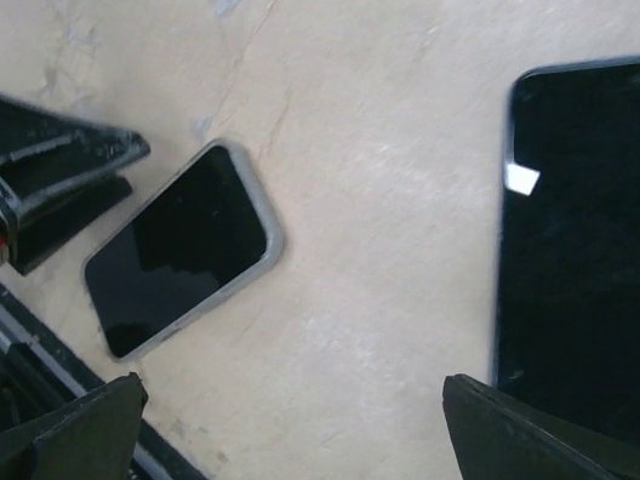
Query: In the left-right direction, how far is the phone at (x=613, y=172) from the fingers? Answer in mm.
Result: It's 114 mm to the right.
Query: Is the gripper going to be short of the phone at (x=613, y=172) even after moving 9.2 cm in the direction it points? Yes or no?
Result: No.
